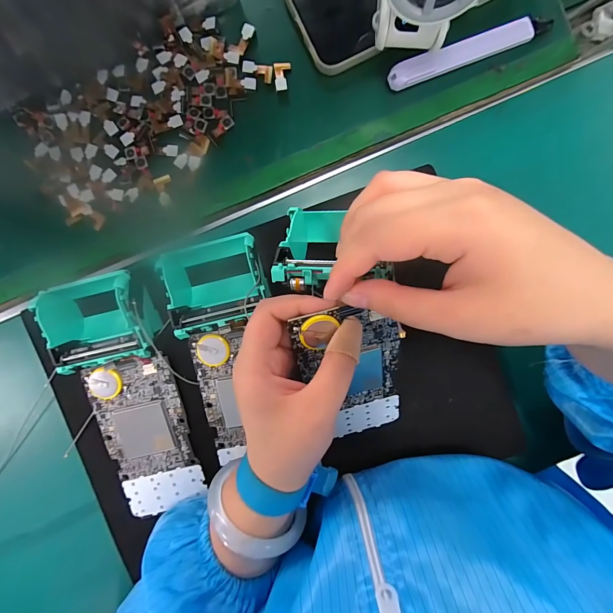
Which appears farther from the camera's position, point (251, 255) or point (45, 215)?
point (45, 215)

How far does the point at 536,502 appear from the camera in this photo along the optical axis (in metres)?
0.191

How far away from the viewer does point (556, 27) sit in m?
0.248

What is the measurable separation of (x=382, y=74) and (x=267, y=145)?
10.1cm

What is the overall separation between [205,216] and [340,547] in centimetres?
23.4

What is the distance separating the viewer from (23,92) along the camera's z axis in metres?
0.238

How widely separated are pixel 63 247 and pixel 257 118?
179 mm

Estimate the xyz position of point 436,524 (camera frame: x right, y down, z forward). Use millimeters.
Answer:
(75, 127, 188)

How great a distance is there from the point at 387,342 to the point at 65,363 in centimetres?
22.6

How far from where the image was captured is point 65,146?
0.243 m

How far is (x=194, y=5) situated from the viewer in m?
0.239

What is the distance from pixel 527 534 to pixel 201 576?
194mm

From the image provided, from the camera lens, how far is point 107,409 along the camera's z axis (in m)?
0.249

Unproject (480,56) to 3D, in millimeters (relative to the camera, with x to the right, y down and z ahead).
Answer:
(131, -188, 244)

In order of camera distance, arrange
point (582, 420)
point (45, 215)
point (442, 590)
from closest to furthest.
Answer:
point (442, 590), point (582, 420), point (45, 215)

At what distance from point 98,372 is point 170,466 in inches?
3.61

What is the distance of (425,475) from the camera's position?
0.723 feet

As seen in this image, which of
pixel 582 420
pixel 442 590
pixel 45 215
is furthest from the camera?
pixel 45 215

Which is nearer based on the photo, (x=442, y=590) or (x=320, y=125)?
(x=442, y=590)

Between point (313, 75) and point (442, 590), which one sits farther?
point (313, 75)

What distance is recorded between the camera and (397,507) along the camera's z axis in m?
0.199

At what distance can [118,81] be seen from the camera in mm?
241

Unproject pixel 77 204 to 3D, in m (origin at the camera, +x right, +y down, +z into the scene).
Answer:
(-0.172, -0.077, 0.243)
